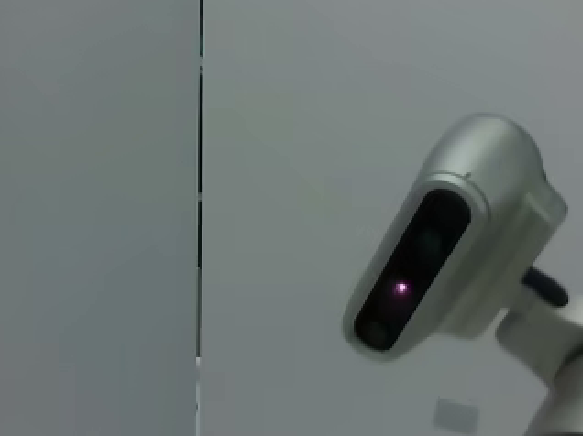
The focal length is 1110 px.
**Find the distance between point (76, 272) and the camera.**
~703 mm.

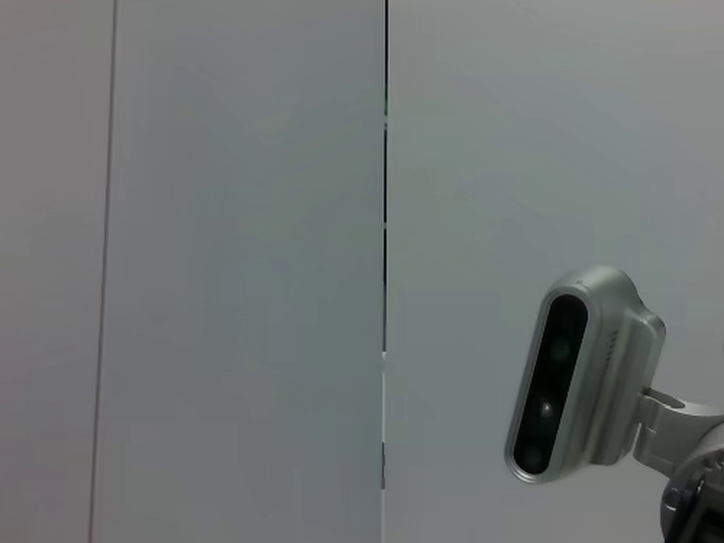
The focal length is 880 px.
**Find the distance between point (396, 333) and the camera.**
~865 mm.

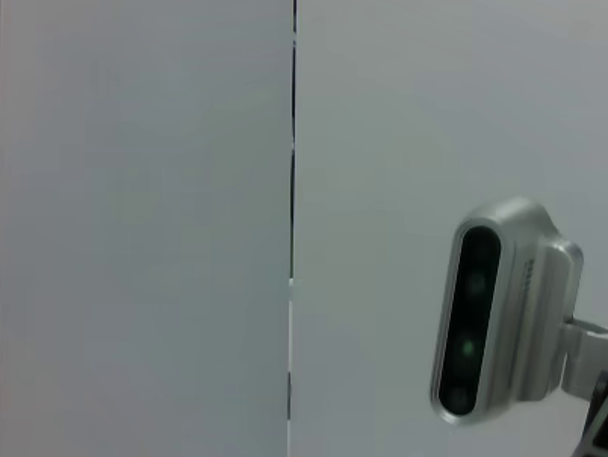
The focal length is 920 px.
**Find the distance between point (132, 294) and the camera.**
~614 mm.

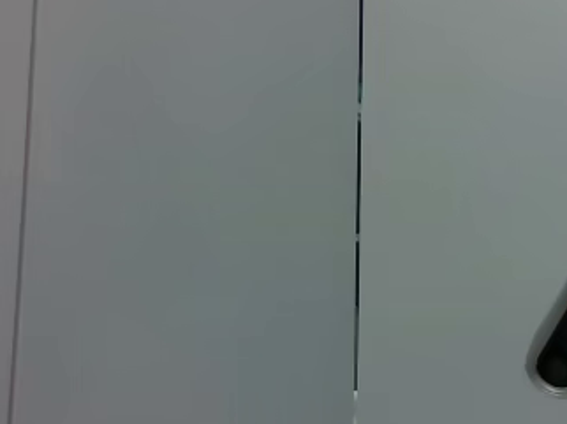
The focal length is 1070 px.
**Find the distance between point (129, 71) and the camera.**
~622 mm.

